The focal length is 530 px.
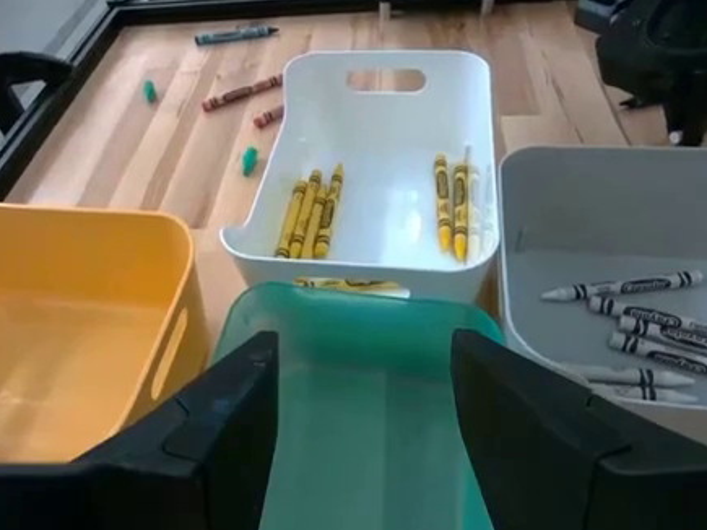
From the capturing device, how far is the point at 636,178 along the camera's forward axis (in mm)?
301

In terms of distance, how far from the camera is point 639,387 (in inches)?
11.15

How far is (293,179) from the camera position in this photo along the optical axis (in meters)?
0.383

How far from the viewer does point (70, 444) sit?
0.278m

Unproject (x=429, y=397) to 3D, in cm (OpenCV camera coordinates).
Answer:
(4.1, 7.2, 28.8)

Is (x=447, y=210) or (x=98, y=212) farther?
(x=447, y=210)

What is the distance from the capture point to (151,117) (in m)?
0.482

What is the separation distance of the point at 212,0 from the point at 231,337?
1.633ft

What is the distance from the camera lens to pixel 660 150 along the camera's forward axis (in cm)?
28.8

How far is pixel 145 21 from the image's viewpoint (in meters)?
0.606

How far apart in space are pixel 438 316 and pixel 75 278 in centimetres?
22.8

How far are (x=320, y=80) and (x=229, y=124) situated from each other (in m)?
0.122

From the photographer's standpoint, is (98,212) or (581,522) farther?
(98,212)

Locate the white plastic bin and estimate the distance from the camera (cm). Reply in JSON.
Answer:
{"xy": [360, 132], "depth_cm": 40.6}

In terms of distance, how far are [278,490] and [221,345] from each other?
80 mm

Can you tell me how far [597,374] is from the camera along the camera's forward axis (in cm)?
28.7

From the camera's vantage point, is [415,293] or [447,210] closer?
[415,293]

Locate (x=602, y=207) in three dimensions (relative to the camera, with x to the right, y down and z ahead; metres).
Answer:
(0.145, -0.034, 0.317)

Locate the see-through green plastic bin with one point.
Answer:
[368, 408]
